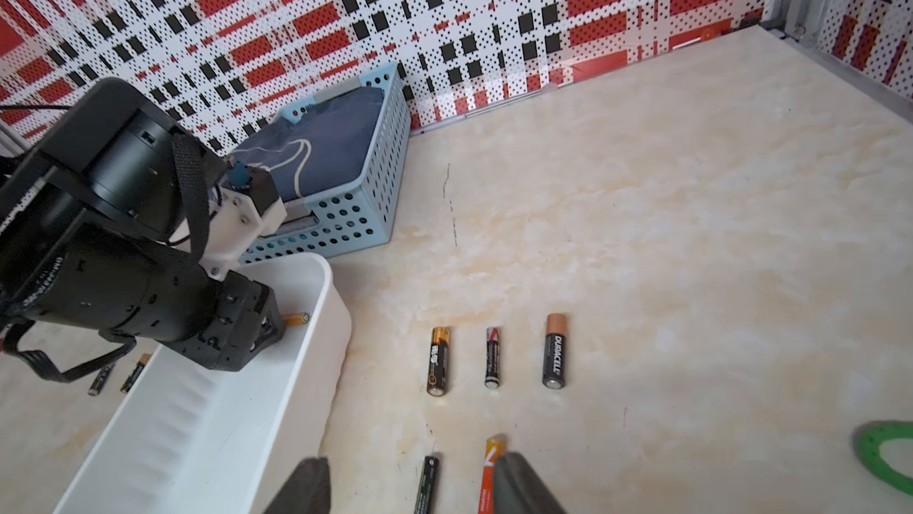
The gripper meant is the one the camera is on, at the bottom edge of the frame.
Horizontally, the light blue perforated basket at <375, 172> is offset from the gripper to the left.
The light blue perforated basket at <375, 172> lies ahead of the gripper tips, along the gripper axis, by 34.3 cm.
